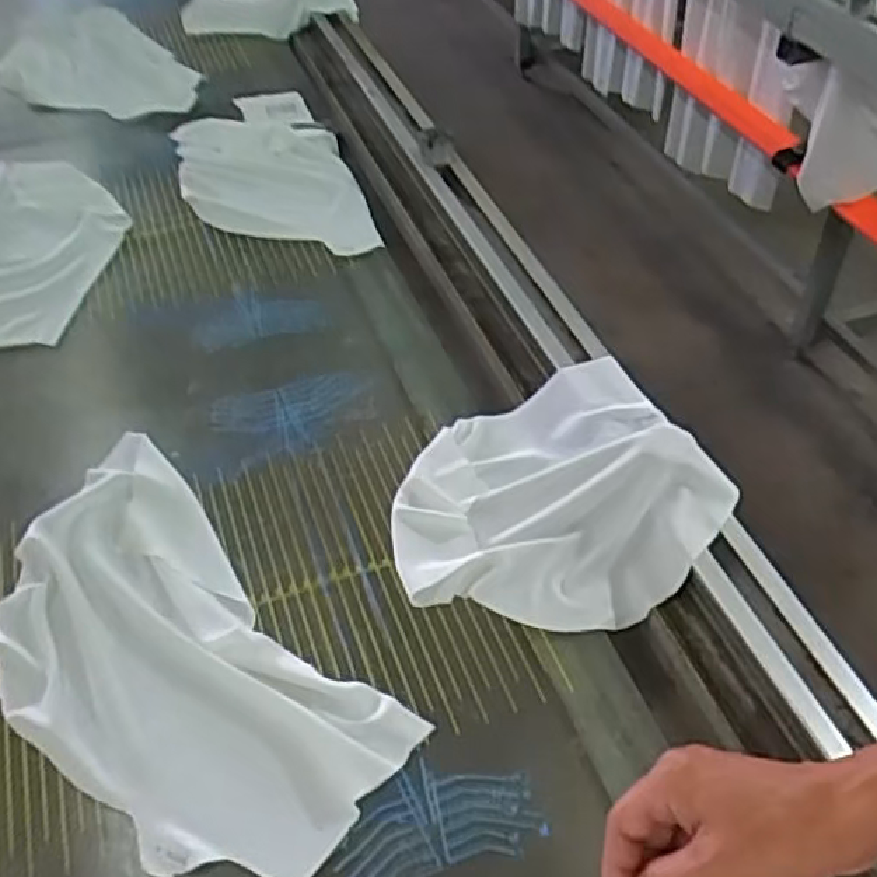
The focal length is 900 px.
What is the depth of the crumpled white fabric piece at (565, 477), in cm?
67.1
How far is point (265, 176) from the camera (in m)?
1.023
